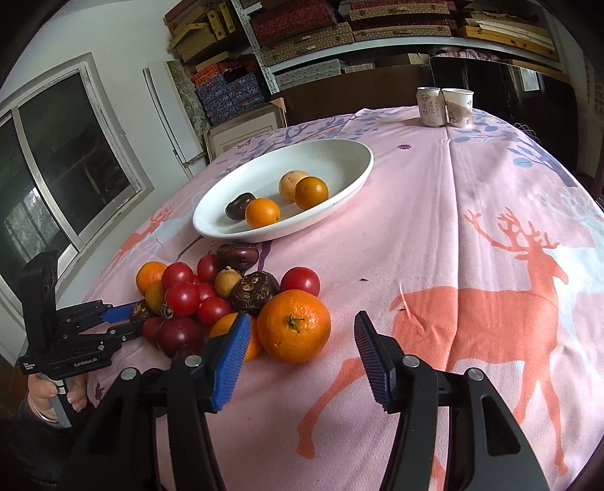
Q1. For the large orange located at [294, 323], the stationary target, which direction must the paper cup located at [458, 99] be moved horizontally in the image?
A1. left

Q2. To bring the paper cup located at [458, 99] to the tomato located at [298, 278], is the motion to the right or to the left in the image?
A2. left

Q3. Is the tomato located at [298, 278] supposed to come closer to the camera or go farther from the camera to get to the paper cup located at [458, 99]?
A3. farther

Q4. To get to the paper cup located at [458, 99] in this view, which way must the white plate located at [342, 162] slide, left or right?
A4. right

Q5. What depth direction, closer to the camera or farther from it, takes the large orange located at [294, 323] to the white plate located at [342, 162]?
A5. farther

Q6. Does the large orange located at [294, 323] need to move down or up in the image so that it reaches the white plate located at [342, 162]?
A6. up

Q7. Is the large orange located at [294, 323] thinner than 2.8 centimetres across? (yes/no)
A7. no

